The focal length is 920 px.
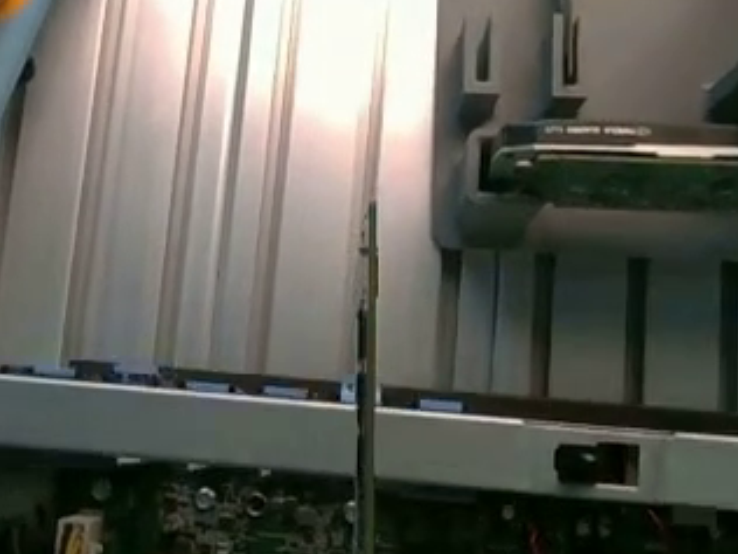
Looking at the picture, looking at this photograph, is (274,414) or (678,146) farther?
(678,146)

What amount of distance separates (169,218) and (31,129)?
7.5 cm

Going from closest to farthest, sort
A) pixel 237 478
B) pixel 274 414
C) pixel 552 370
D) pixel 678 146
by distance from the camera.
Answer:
pixel 274 414 → pixel 678 146 → pixel 237 478 → pixel 552 370

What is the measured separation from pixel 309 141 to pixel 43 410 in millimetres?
217

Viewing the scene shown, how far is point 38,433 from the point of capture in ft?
0.704

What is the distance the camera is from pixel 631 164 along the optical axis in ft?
1.078

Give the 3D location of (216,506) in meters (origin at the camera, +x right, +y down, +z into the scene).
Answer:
(-0.061, 0.091, 0.359)

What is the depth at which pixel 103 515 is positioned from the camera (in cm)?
35.6

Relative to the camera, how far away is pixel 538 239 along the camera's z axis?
1.300 ft

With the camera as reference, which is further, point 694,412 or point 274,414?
point 694,412

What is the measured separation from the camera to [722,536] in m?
0.361

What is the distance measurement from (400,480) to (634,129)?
171mm

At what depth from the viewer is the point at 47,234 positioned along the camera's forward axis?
39.5cm

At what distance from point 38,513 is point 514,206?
215 mm

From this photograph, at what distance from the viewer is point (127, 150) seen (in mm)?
403

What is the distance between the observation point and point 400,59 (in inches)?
16.26

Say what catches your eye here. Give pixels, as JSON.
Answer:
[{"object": "ram", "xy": [367, 414]}]

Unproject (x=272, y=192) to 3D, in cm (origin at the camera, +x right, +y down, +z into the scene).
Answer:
(-4.2, -3.6, 40.1)
